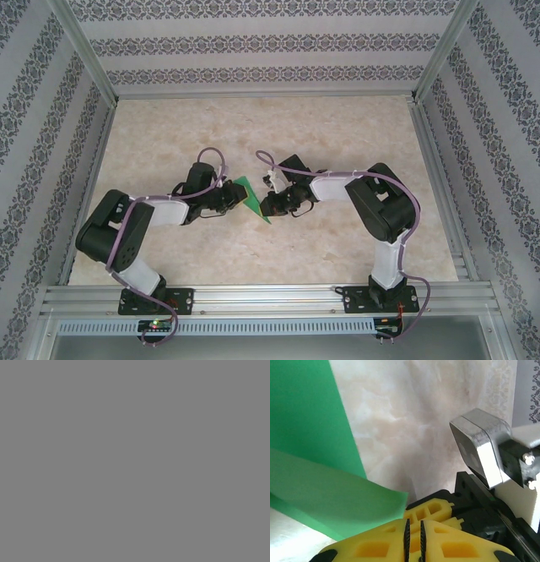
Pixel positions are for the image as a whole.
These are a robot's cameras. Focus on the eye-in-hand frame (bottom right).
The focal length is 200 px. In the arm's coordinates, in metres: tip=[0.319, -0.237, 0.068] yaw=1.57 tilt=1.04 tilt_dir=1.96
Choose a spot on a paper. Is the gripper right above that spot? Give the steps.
Paper: at (299, 433)
Going straight down, the gripper lands at: (339, 505)
Error right in the image ≈ -0.022 m
Error up in the image ≈ 0.044 m
Image right, in the arm's axes = (cos(yaw), sin(yaw)) = (cos(1.57), sin(1.57)) = (0.001, 1.000)
Image up, in the arm's axes = (-sin(yaw), cos(yaw)) = (-1.000, 0.001)
Move = error right × image right + error up × image up = -0.022 × (0.001, 1.000) + 0.044 × (-1.000, 0.001) = (-0.044, -0.022) m
Goal = tip + move = (0.319, -0.237) + (-0.044, -0.022) = (0.275, -0.259) m
Length of the move = √((-0.044)² + (-0.022)²) = 0.049 m
Lined up (within 0.02 m)? 0.049 ≥ 0.02, so no
